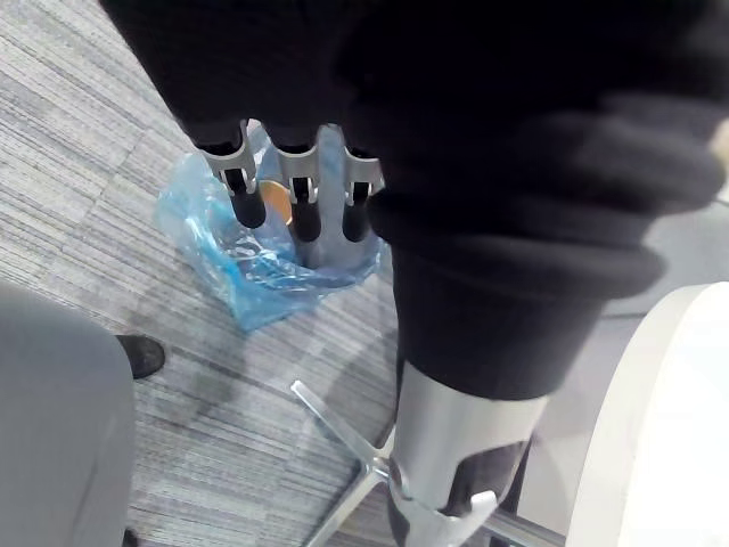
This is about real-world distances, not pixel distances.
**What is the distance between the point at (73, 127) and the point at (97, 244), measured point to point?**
Roughly 0.178 metres.

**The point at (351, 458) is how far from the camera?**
0.724 metres from the camera.

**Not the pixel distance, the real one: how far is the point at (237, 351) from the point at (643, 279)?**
It comes to 0.641 metres.

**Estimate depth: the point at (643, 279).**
Roughly 0.061 metres from the viewpoint.

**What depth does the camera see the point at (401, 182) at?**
Estimated at 0.064 metres.

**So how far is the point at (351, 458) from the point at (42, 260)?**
Just about 0.626 metres.

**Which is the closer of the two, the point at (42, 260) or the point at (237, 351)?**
That's the point at (42, 260).

